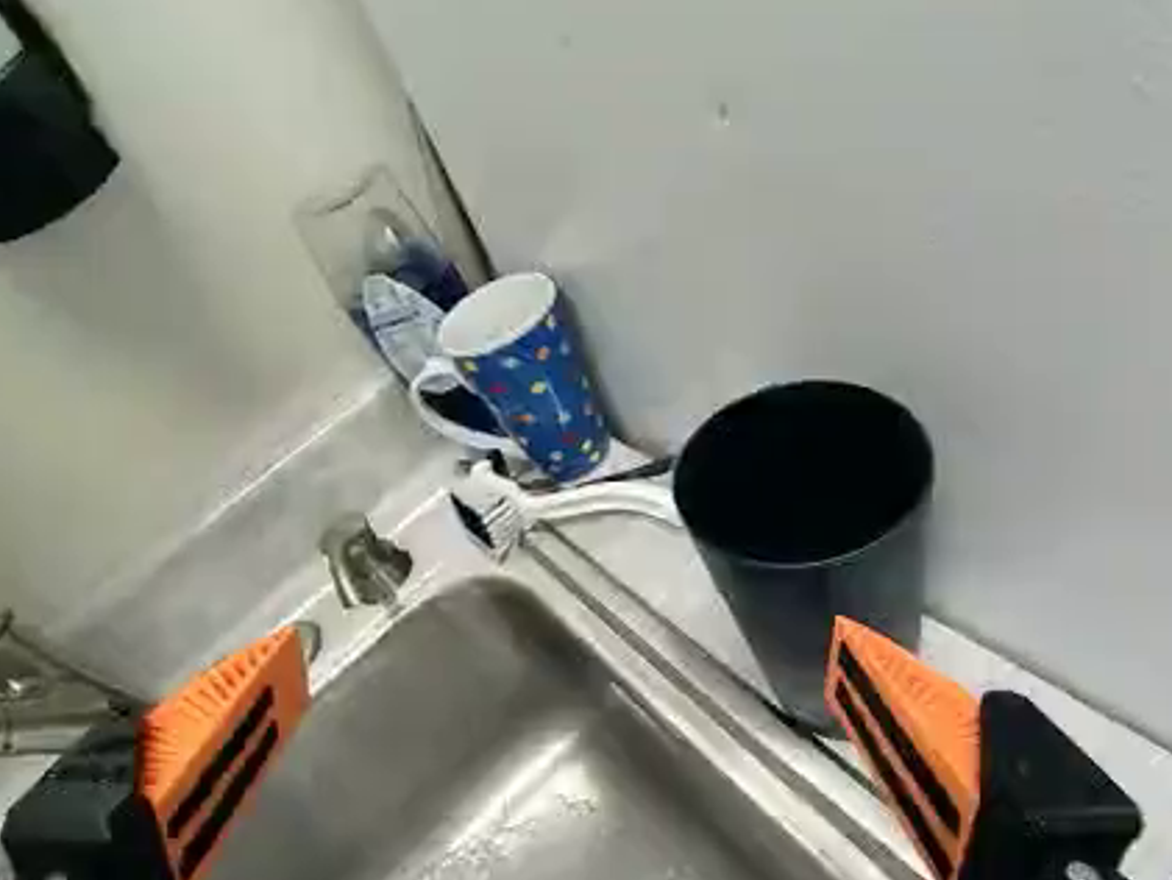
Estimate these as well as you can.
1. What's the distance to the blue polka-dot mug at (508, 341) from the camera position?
16.8 inches
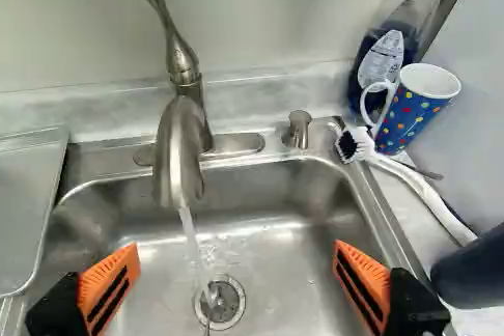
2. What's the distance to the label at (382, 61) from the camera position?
16.4 inches
